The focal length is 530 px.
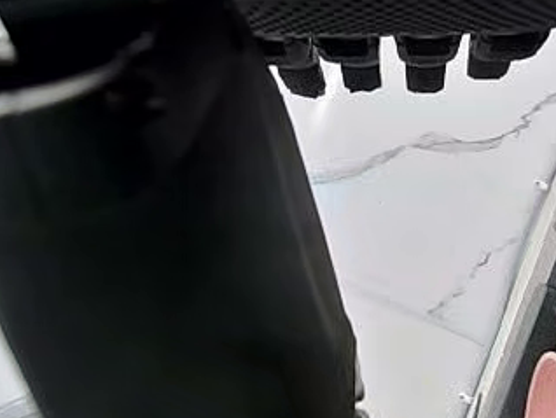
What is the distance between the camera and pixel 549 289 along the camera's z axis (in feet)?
0.931

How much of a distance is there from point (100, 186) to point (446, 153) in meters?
0.440

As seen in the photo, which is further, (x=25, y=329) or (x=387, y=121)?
(x=387, y=121)

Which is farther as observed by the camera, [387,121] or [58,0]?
[387,121]

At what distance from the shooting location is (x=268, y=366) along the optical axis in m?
0.062

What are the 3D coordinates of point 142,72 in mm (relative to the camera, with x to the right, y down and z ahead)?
(-12, -12, 50)

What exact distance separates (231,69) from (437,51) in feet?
0.264

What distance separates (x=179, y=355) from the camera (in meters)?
0.058

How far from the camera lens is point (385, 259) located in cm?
47.9

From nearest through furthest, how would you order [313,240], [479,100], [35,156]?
[35,156] → [313,240] → [479,100]

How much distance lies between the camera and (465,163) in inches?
17.68

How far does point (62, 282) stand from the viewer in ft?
0.175

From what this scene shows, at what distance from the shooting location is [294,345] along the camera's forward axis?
0.210 feet

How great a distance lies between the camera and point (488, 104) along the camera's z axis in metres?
0.440

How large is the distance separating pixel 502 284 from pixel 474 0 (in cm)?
42.3

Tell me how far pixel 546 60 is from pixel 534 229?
15.1 centimetres

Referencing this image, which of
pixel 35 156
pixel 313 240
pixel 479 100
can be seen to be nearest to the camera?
pixel 35 156

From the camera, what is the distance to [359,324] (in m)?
0.491

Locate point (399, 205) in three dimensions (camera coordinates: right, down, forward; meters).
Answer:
(0.110, -0.003, 0.472)

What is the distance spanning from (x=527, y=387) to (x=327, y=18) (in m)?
0.277

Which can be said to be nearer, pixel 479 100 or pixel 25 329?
pixel 25 329

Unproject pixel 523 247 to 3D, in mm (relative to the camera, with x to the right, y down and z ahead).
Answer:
(215, 35, 435)
